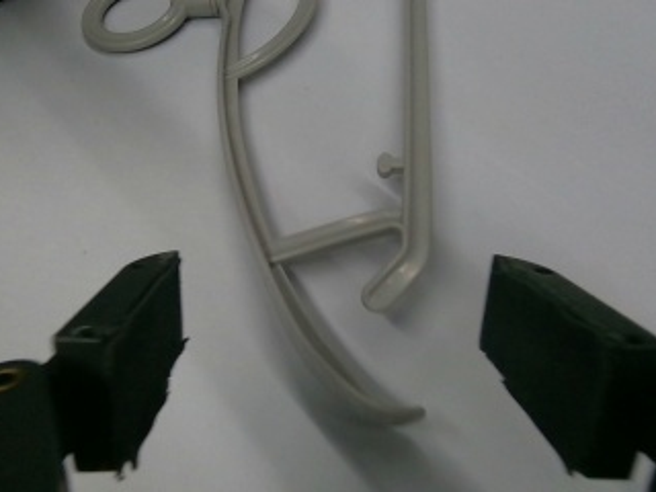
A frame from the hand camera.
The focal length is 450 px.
Which one is more in the foreground, pixel (27, 263) or pixel (470, 423)? Answer in a sentence.
I'd say pixel (470, 423).
How much is the distance from pixel (493, 226) to pixel (216, 255)? A rough figure will do. Answer in a sentence.
They're about 4 inches apart.
How far off is pixel (493, 226) from whoever took this picture? A rough figure will do. Tell me briefly.
7 inches, roughly.
